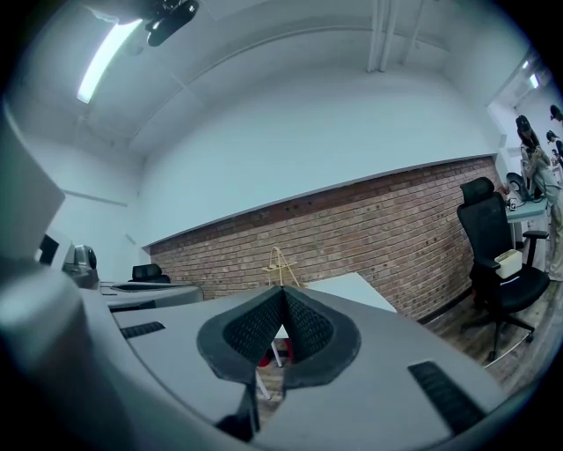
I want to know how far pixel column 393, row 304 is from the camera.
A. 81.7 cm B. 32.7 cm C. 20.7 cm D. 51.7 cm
A
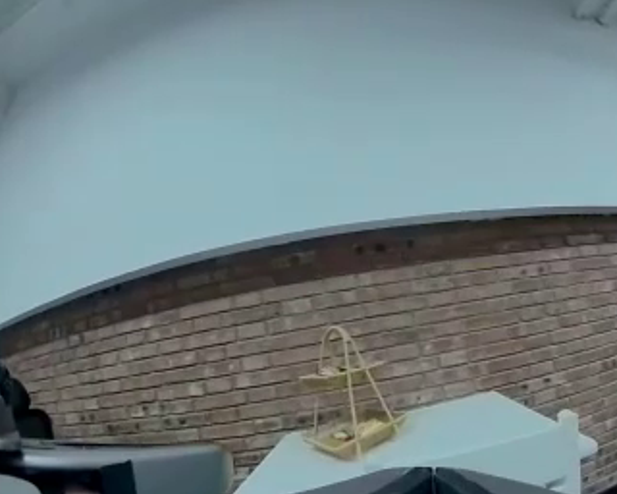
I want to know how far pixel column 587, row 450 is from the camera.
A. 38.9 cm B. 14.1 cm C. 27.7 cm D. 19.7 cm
C
